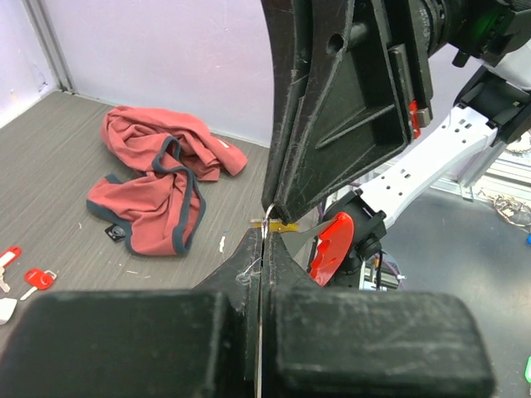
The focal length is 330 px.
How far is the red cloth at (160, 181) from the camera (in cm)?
63.4
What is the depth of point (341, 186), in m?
0.163
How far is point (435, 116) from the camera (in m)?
0.656
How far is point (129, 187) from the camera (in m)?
0.564
